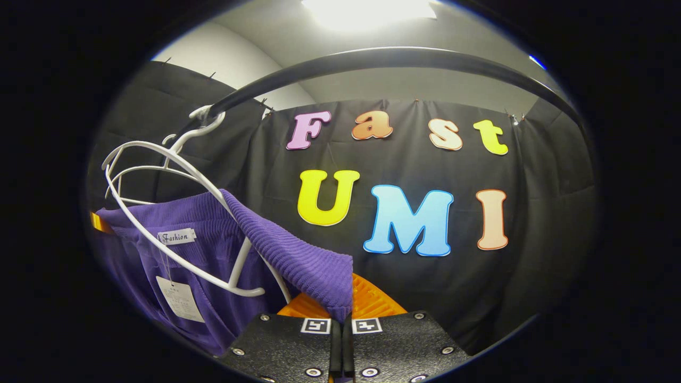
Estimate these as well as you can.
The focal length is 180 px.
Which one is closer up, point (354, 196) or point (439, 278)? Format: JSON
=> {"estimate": "point (439, 278)"}
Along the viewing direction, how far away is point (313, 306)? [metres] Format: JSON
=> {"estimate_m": 0.085}
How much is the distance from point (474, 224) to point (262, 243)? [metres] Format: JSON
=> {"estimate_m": 0.715}
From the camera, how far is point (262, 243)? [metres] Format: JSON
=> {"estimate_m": 0.102}
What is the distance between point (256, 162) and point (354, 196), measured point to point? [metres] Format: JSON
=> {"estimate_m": 0.715}
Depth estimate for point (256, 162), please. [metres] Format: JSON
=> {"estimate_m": 0.997}
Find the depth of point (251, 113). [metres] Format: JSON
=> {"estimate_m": 1.110}
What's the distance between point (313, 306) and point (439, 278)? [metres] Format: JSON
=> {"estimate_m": 0.624}
